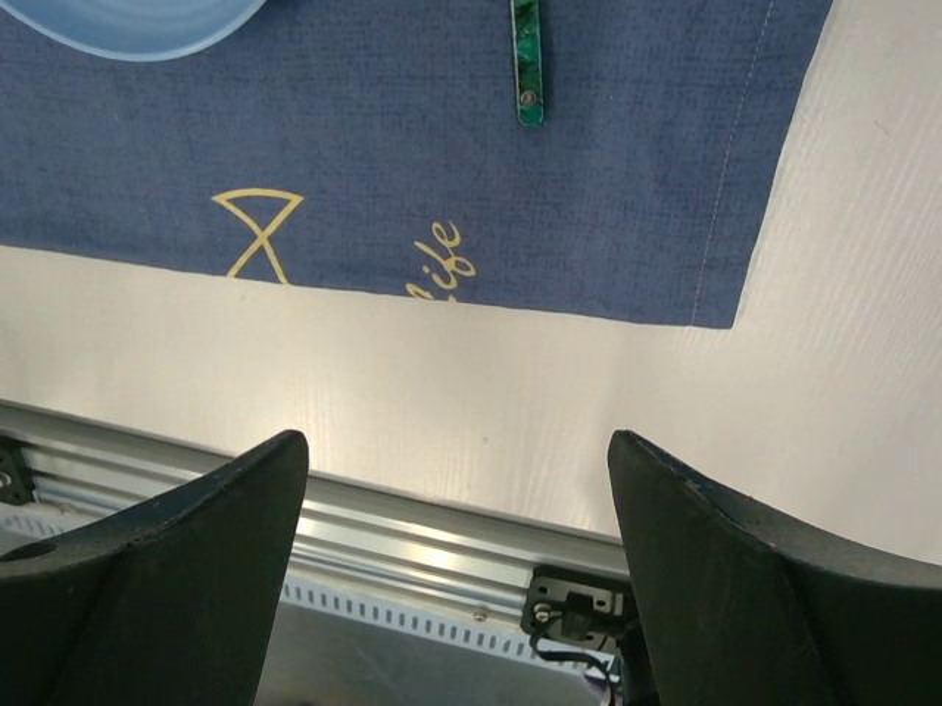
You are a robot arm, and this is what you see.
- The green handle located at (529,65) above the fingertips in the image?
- yes
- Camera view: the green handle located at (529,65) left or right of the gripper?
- right
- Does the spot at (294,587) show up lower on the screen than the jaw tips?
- yes
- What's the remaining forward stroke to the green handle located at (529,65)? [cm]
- 16.0 cm
